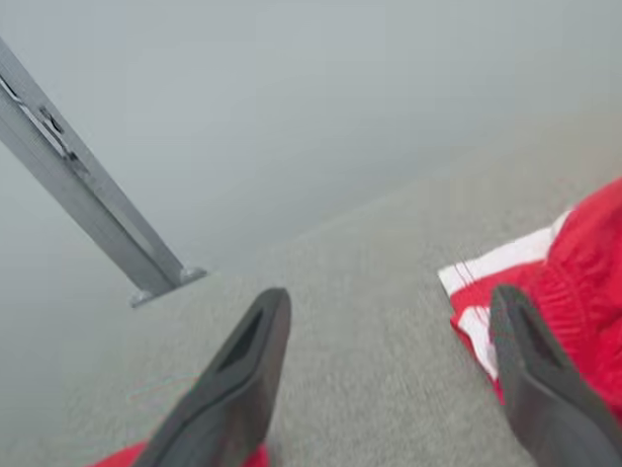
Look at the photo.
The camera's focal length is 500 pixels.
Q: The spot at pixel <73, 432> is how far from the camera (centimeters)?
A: 32.6 cm
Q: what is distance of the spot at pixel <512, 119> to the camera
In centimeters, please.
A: 65.5 cm
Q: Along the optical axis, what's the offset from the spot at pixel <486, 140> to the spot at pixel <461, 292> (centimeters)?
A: -41.4 cm
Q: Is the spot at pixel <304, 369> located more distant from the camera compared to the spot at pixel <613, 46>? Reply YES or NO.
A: NO
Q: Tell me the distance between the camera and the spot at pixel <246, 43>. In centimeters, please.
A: 60.6 cm
